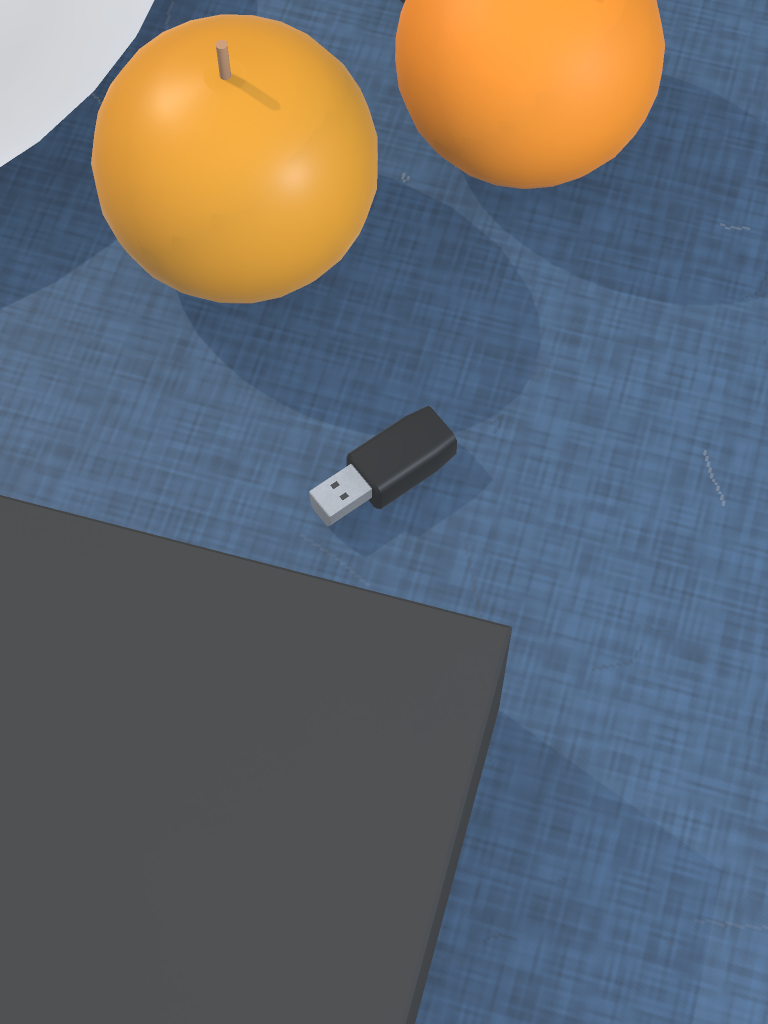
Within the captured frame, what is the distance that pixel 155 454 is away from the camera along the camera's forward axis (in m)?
0.423

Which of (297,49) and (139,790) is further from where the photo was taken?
(297,49)

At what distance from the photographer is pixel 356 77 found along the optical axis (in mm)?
470

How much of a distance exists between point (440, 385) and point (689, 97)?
10.8 centimetres

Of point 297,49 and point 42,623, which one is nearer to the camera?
point 42,623

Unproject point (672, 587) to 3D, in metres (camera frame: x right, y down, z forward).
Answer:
(0.065, 0.017, 0.408)

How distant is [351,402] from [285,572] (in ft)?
0.271

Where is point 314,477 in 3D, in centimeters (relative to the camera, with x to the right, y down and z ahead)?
(-1.6, -0.8, 42.0)

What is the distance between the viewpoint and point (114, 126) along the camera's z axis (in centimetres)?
40.1

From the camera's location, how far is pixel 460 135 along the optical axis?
1.381 ft

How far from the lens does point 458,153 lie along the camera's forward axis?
1.402ft

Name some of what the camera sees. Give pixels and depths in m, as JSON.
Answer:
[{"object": "plug", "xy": [387, 465], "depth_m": 0.409}]

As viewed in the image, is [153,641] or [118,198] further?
[118,198]

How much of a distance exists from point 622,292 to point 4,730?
189 millimetres

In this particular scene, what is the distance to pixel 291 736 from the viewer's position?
0.342m

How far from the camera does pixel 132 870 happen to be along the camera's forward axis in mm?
330

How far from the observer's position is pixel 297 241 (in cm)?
40.2

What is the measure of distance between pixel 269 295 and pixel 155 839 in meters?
0.140
